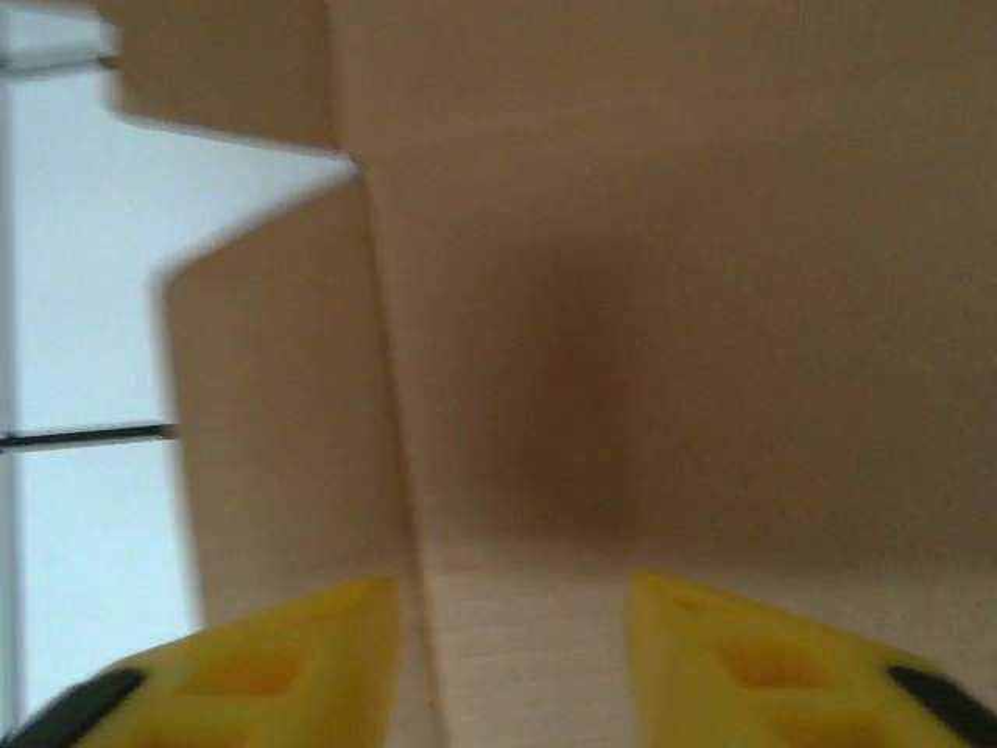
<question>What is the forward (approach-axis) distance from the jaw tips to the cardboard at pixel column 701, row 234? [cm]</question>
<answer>7.4 cm</answer>
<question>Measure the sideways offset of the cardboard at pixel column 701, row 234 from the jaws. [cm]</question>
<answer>4.5 cm right</answer>
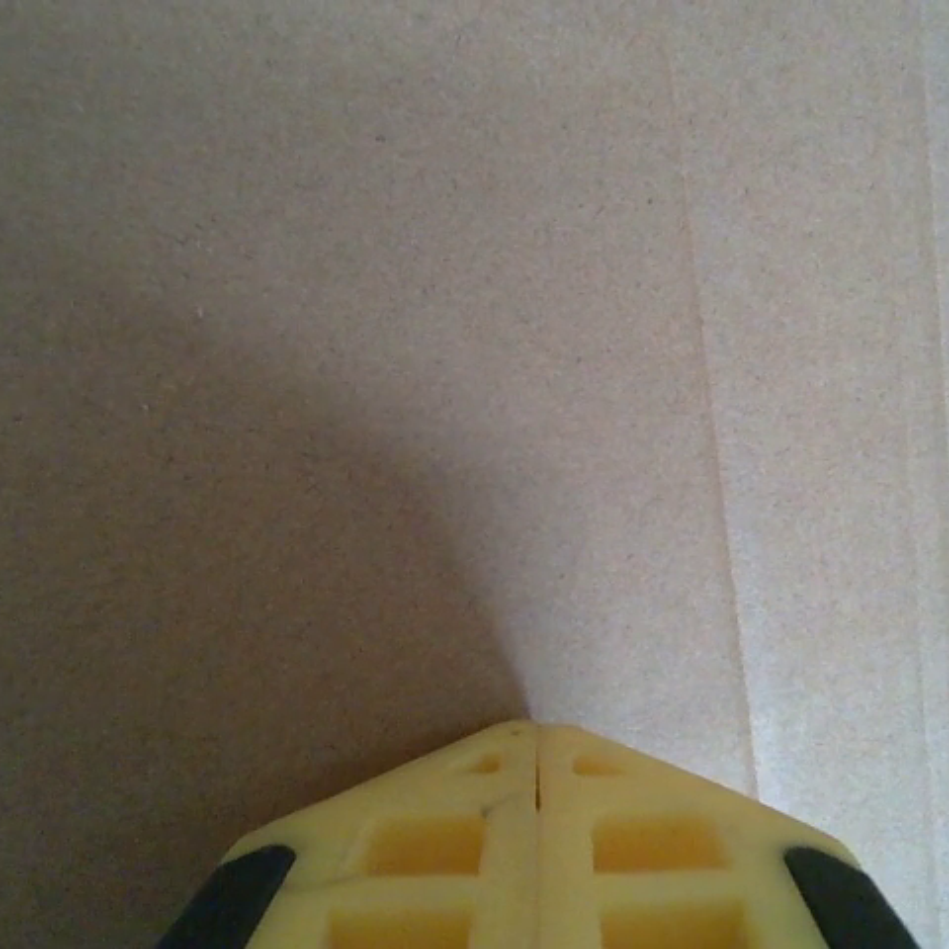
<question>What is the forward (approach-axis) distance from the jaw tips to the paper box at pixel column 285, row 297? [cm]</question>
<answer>0.9 cm</answer>
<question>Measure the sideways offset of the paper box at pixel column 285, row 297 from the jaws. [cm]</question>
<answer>2.5 cm left</answer>
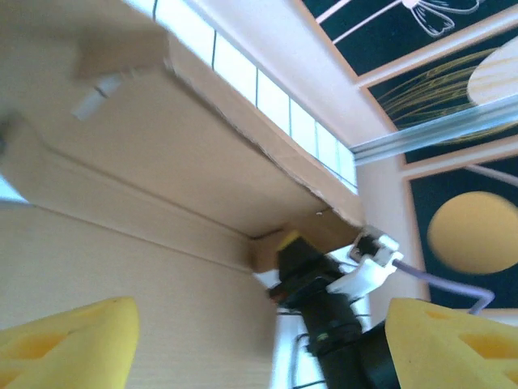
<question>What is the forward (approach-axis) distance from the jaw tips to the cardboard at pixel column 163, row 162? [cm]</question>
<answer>18.8 cm</answer>
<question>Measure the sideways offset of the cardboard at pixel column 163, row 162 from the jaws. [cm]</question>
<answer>8.3 cm left</answer>
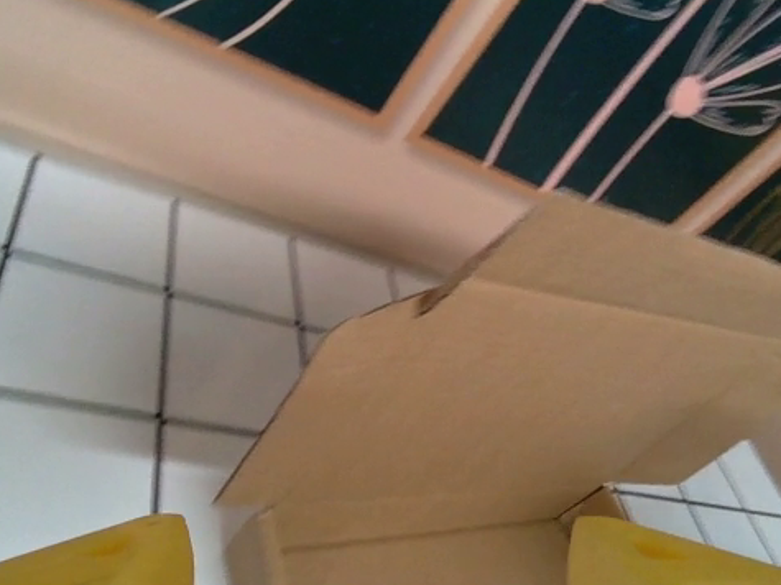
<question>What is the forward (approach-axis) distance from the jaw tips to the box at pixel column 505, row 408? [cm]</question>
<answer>19.6 cm</answer>
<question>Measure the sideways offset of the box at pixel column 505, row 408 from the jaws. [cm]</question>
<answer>6.4 cm right</answer>
